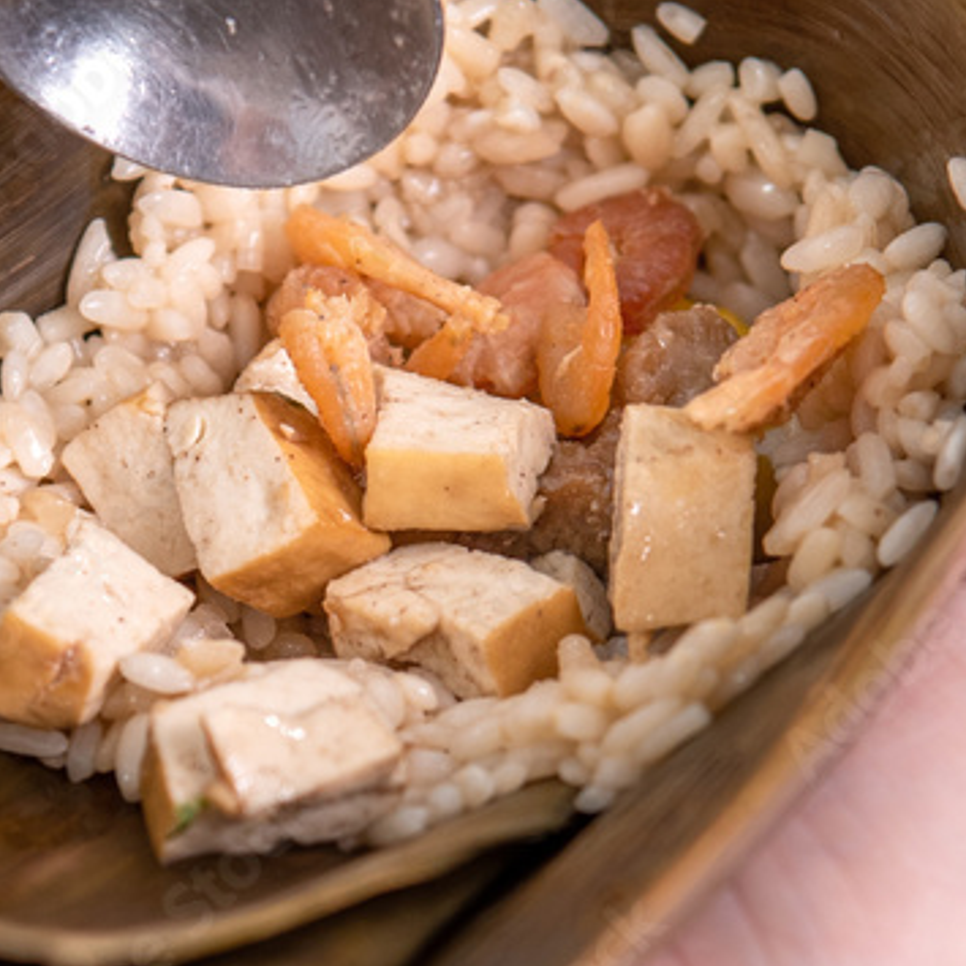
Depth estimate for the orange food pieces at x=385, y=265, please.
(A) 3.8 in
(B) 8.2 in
(B)
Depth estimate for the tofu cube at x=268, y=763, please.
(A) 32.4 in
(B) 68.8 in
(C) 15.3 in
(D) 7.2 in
(D)
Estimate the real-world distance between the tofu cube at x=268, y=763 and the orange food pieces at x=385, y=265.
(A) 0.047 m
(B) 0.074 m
(A)
